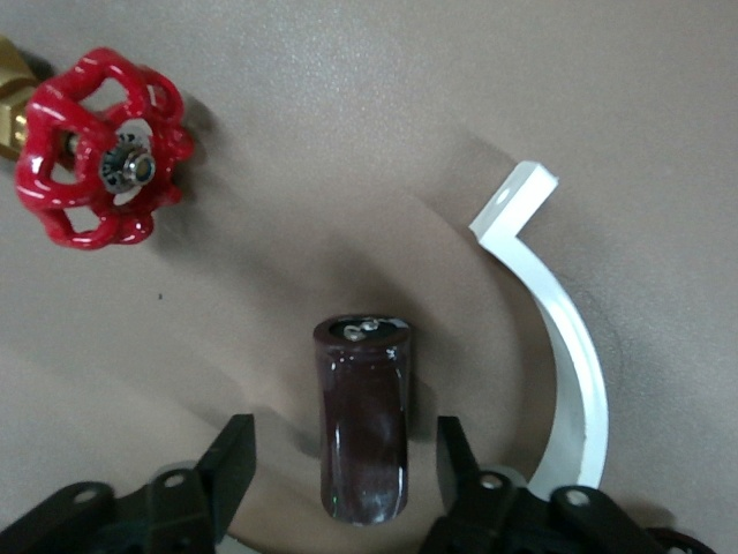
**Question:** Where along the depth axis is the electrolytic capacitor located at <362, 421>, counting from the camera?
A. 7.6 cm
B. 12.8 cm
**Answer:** B. 12.8 cm

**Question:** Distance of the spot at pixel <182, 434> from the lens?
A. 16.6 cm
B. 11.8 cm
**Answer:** A. 16.6 cm

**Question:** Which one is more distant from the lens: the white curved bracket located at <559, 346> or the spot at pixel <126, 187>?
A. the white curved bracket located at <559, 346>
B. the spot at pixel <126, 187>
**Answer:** A. the white curved bracket located at <559, 346>

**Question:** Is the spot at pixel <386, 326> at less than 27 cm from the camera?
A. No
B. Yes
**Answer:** B. Yes

